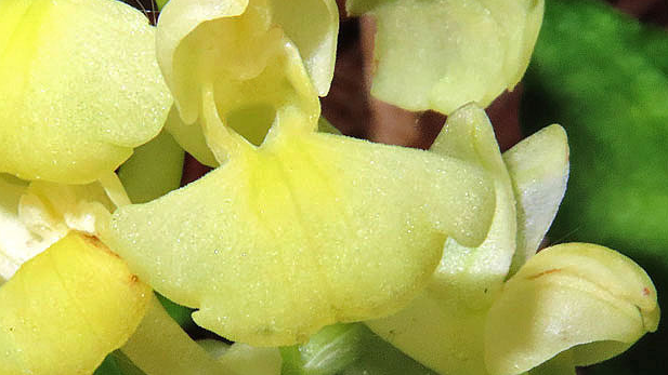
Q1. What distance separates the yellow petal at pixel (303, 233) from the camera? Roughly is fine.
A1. about 7 cm

